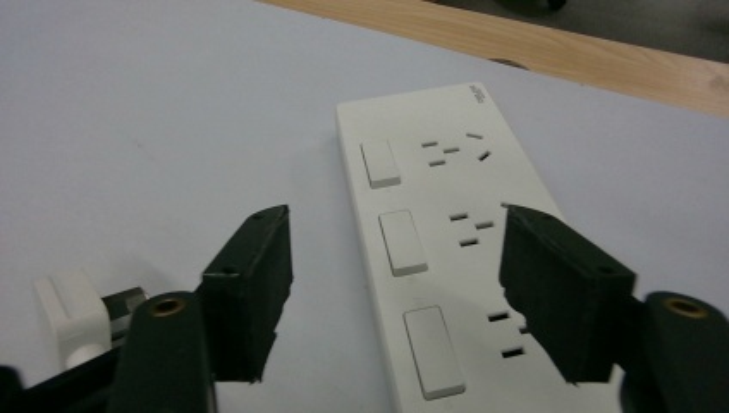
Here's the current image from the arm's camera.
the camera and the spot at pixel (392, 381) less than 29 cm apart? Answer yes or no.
Yes
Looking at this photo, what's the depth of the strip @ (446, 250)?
That's 14.9 cm.
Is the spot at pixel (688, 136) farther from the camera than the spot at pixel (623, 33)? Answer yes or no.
No
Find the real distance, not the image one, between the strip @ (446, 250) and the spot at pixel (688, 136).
Around 17.1 cm.
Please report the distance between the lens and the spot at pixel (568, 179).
The spot at pixel (568, 179) sits about 19.7 cm away.
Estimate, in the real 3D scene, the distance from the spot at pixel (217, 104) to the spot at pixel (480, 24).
Best guess: 23.2 cm.
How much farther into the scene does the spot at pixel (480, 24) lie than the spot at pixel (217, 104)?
Looks like 7.6 cm.
